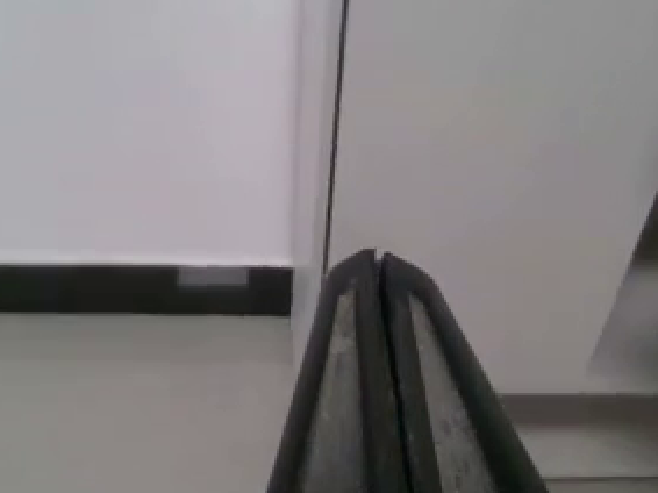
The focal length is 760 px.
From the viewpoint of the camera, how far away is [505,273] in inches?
25.68

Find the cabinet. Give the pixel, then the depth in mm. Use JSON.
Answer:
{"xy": [552, 94], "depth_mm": 561}

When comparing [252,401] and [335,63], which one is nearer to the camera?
[335,63]

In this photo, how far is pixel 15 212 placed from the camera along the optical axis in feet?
2.932

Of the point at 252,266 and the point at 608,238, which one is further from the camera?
the point at 252,266

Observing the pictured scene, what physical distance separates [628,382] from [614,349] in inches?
1.72

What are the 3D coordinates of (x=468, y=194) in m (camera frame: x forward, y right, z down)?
(0.602, 0.108, -0.040)

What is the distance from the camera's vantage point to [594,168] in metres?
0.601

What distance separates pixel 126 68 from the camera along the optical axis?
32.18 inches

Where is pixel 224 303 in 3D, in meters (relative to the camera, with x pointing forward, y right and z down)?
(0.978, -0.141, 0.076)

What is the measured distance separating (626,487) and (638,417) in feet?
0.267

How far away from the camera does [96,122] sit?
2.771 feet

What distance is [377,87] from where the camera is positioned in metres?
0.542

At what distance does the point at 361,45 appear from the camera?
523 millimetres

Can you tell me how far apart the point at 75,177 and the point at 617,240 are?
0.595 meters

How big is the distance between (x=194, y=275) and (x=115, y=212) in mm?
125

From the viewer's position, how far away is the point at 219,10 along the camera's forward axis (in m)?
0.795
